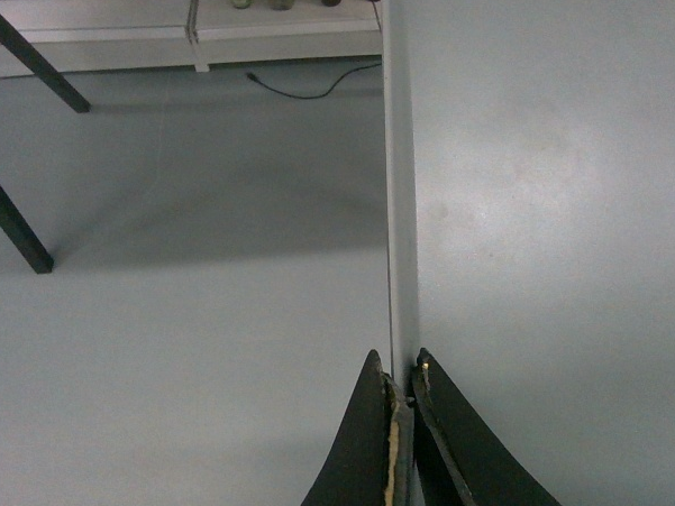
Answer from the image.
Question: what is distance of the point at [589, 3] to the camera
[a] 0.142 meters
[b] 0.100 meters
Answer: a

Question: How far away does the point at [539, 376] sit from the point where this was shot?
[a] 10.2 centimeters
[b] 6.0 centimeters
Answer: a

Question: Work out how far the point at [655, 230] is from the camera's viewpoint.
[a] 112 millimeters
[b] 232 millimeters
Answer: a

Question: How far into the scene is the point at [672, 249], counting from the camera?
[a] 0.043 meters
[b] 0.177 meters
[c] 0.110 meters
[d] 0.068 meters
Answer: c

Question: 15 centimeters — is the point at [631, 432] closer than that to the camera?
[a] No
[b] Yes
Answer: b

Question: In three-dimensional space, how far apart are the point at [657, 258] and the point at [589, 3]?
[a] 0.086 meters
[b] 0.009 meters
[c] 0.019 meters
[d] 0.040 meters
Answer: a

